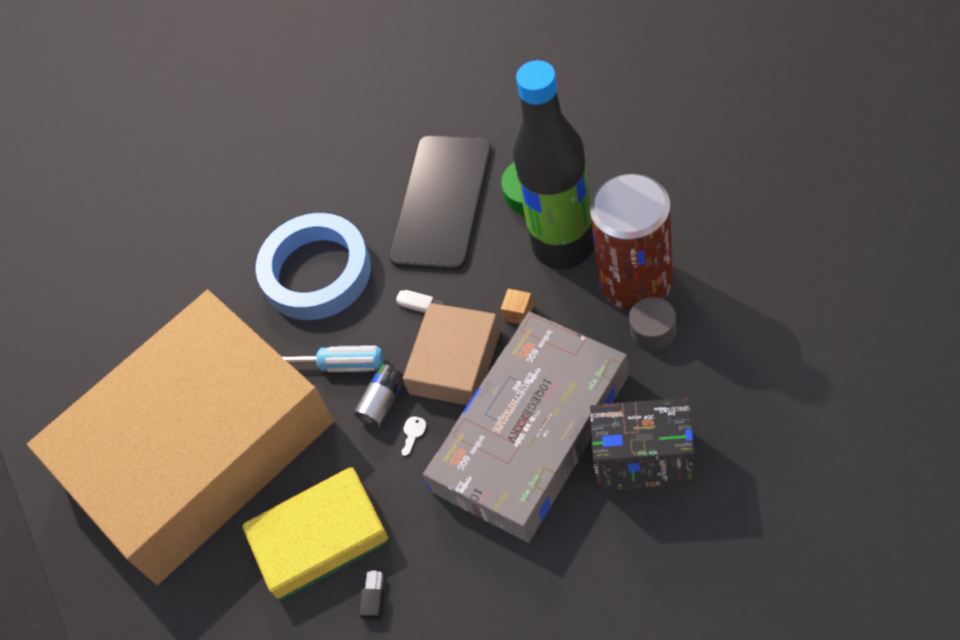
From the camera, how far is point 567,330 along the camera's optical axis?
1.054m

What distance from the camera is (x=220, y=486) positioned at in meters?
1.013

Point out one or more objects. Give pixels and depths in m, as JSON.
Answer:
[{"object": "box", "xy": [526, 426], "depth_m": 1.013}, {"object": "phone", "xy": [441, 203], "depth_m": 1.182}]

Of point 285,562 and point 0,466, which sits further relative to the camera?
point 0,466

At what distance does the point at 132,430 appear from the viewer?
1.036 metres

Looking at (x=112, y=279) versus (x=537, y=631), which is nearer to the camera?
(x=537, y=631)

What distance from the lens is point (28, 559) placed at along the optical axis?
2069mm

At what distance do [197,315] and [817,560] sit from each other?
22.30 inches

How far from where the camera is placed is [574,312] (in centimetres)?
110.6

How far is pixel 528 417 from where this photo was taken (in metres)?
1.017

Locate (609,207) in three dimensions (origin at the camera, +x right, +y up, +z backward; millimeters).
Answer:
(107, 93, -1010)

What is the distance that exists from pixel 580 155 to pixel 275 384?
1.057 ft

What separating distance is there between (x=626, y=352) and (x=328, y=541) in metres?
0.306

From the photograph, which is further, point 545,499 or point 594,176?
point 594,176

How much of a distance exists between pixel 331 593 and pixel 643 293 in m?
0.369

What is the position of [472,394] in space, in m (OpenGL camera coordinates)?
(-0.006, -0.064, -1.051)

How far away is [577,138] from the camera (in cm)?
101.8

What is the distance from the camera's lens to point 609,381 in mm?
1022
